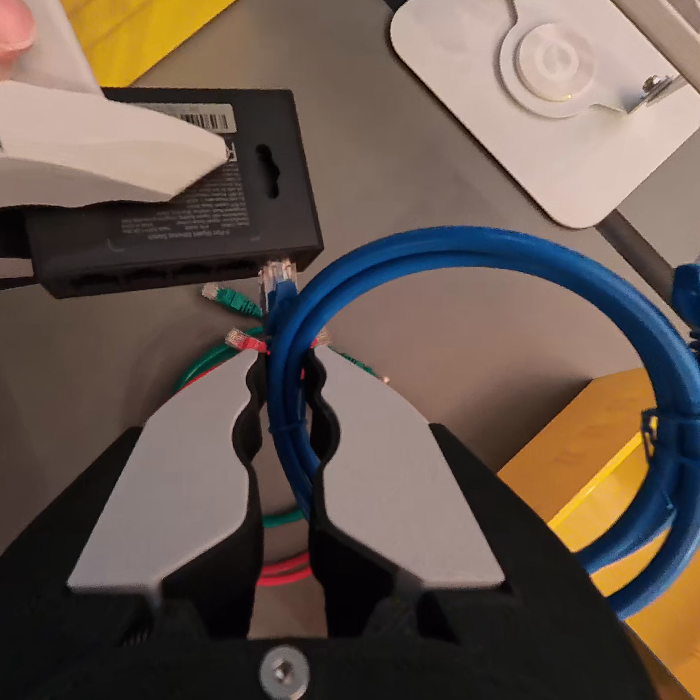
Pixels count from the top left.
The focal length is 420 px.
Operator: The surface at (496, 176) and the surface at (245, 311): distance, in millimetres?
Robot: around 223 millimeters
Operator: Is the surface at (496, 176) less than 900 millimeters away from where the picture was taken? Answer yes or no.
Robot: yes
Operator: need distance the surface at (627, 461) to the surface at (474, 231)
[millimetres]
Robot: around 313 millimeters
Operator: In this photo, does the surface at (334, 69) lie less than 800 millimeters from the point the shot was taken from? Answer yes or no.
Robot: yes
Operator: Please estimate how far the surface at (334, 69) lies from the surface at (383, 187). [millimetres]
Robot: around 101 millimeters
